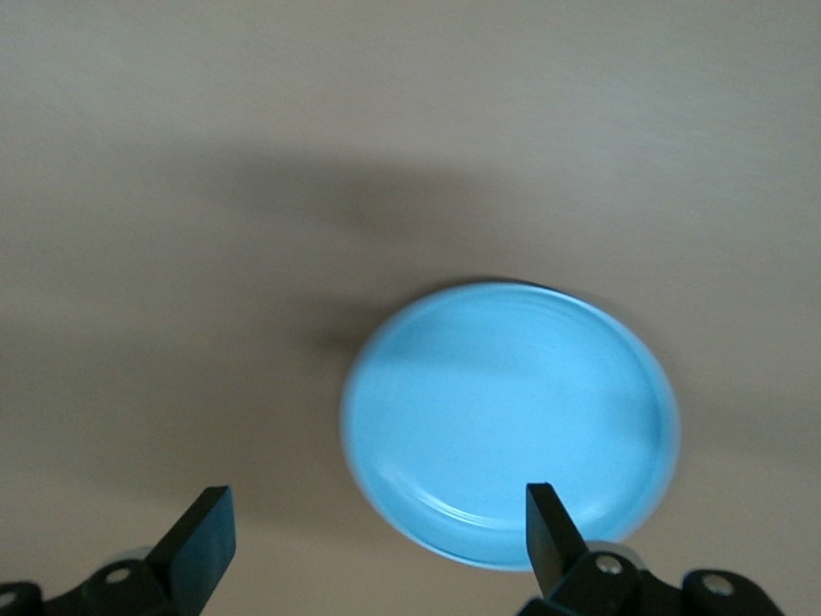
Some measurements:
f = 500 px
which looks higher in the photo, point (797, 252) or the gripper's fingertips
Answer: Point (797, 252).
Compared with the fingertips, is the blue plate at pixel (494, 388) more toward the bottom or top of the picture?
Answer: Top.
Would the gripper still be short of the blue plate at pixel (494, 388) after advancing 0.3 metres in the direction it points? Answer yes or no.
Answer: No.
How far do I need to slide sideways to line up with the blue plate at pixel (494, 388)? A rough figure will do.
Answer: Right: 0.06 metres.
